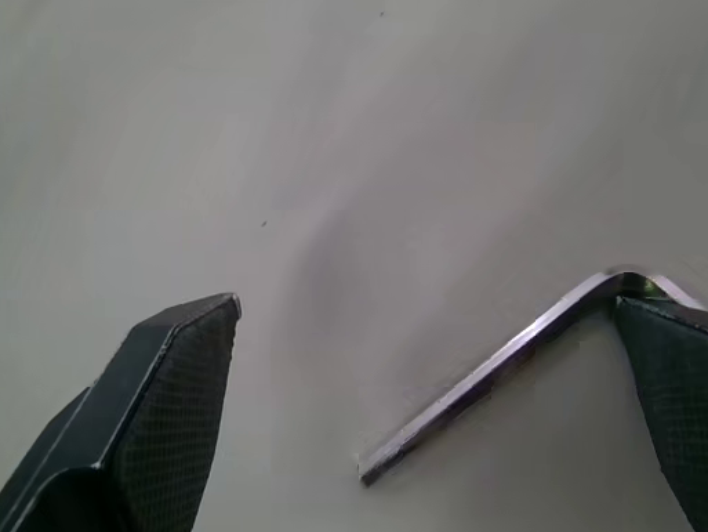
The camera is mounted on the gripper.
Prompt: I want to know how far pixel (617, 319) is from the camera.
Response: Roughly 9.0 centimetres.

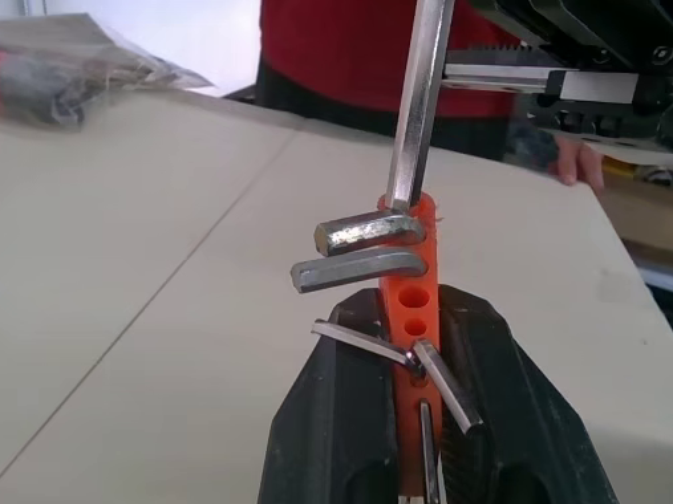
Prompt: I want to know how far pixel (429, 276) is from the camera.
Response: Roughly 7.7 centimetres.

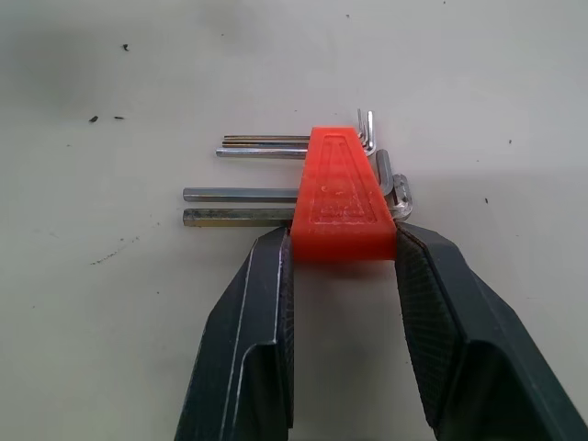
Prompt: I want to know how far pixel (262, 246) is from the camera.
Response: Roughly 8.0 centimetres.

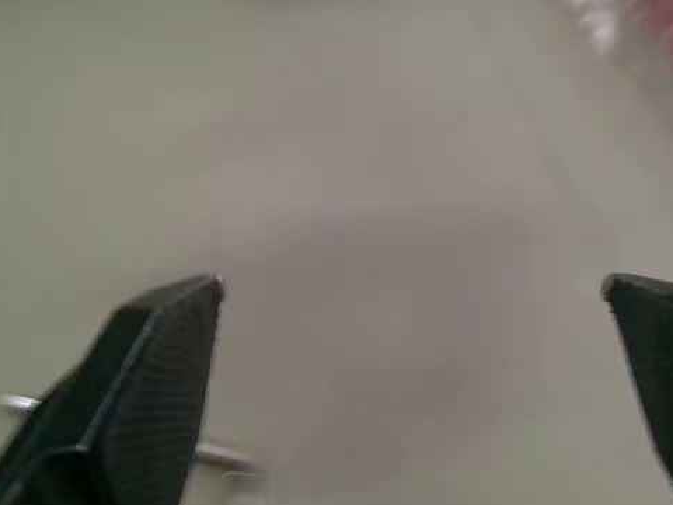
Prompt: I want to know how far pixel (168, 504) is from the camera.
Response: Roughly 7.3 centimetres.

